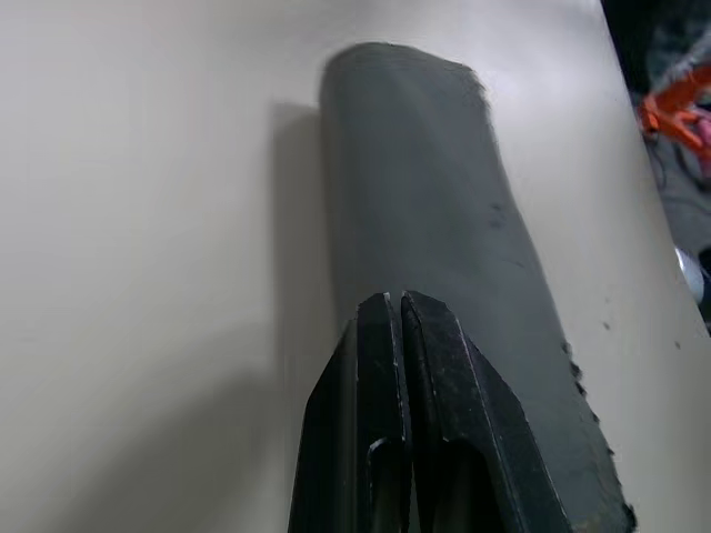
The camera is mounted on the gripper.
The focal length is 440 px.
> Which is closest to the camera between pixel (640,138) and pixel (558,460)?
Pixel (558,460)
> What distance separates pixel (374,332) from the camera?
3.0 inches
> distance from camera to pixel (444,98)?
6.1 inches
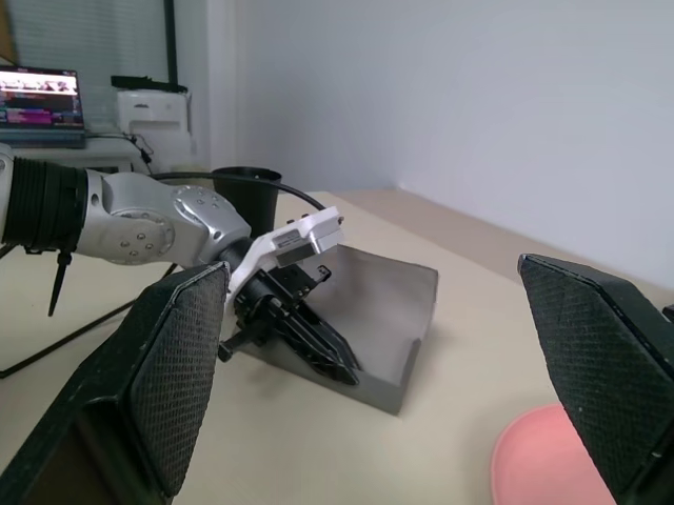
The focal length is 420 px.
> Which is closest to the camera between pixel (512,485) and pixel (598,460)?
Pixel (598,460)
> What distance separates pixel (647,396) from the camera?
2.4 inches
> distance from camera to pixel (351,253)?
15.2 inches
